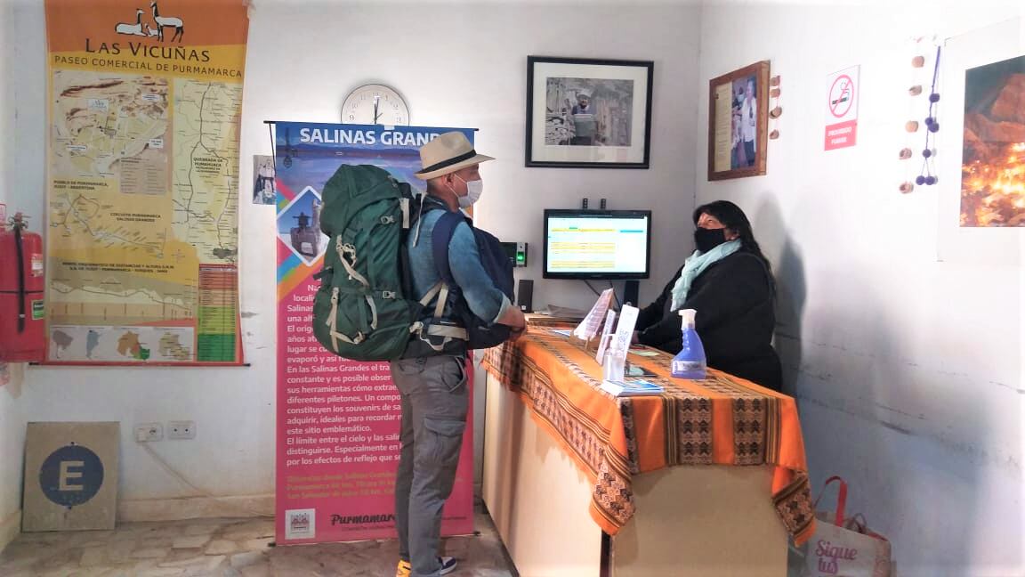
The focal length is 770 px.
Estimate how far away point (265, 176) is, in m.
3.438
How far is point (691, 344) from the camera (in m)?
2.143
